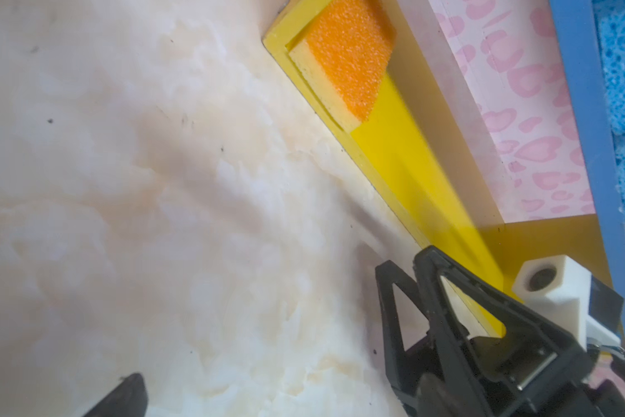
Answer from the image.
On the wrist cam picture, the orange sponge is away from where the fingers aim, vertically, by 10 cm up.
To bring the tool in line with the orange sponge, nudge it right.
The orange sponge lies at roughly 19 cm from the camera.
